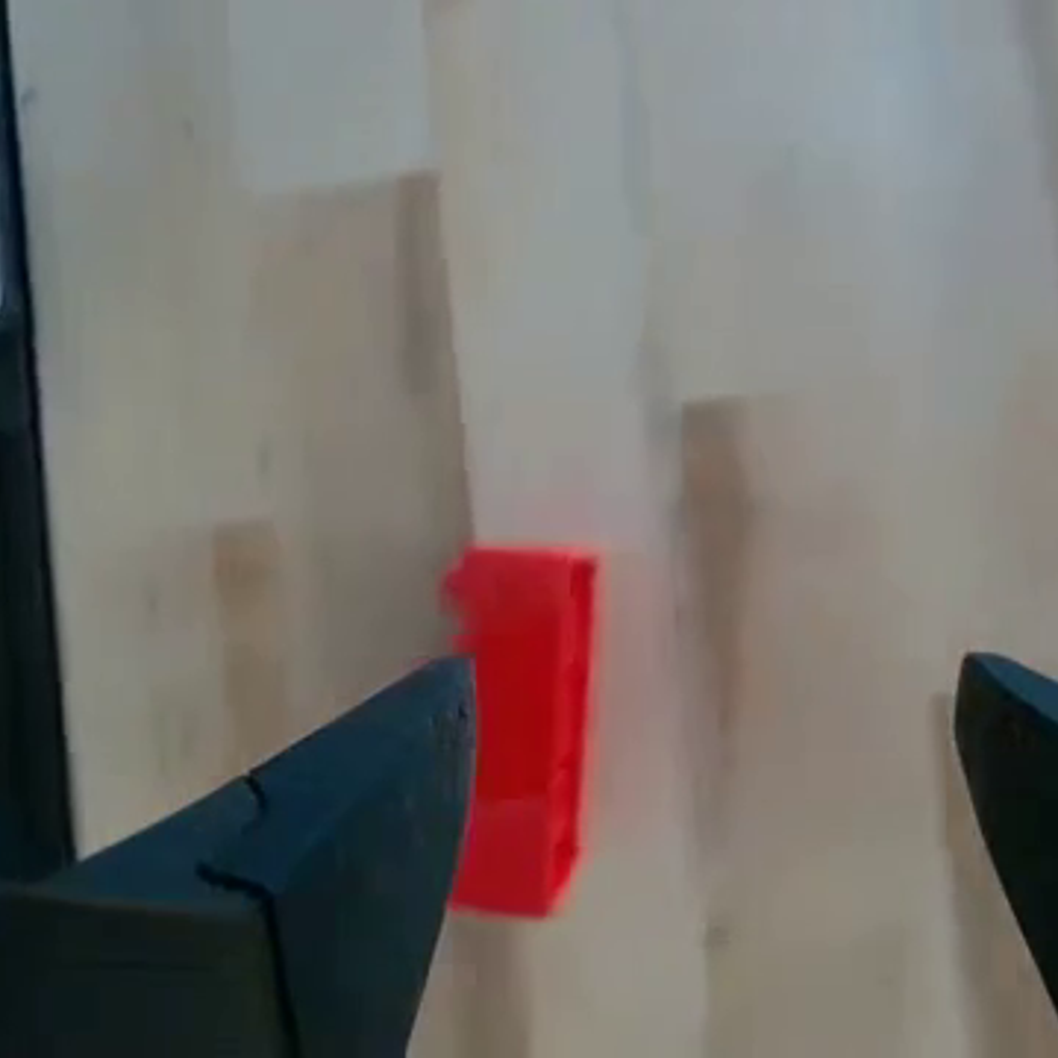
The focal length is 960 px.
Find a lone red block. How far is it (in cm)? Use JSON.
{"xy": [527, 727], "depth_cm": 16.4}
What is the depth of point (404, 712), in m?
0.088
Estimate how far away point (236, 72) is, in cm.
20.5
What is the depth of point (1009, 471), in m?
0.187
